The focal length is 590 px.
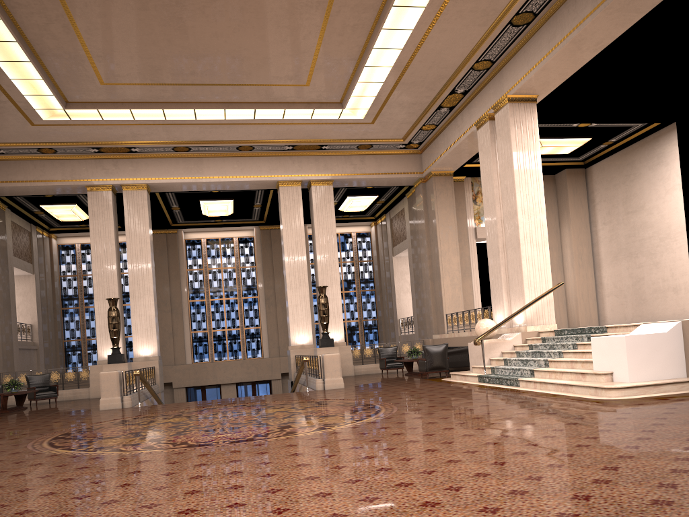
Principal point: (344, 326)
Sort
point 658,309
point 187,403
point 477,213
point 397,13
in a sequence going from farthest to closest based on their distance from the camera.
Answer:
point 477,213 → point 658,309 → point 187,403 → point 397,13

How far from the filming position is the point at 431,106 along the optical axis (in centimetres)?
1605

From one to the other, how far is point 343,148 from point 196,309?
10.4 meters

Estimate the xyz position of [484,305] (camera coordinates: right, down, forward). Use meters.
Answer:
(6.61, -1.00, 27.93)

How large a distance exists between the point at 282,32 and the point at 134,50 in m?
3.14

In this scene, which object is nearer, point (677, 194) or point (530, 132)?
point (530, 132)

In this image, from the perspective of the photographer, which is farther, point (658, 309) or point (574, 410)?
point (658, 309)

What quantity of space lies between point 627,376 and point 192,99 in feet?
39.6

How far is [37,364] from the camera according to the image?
21746 millimetres

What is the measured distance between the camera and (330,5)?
11.3m

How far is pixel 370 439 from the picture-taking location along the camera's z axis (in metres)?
6.09

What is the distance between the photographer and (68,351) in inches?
961

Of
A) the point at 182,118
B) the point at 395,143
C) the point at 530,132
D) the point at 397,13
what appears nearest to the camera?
the point at 397,13

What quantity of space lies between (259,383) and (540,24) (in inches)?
690

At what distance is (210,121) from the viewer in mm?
16086

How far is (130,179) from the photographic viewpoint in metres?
17.9

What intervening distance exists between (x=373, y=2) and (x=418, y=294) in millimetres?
11531

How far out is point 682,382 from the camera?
8151 millimetres

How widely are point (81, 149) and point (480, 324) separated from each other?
490 inches

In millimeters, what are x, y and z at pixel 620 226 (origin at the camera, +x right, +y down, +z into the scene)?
(8702, -3151, 18677)

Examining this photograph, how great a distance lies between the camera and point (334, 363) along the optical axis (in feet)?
44.7

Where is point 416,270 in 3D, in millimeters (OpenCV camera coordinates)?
(2614, -2009, 21420)

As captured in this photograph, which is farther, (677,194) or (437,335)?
(437,335)
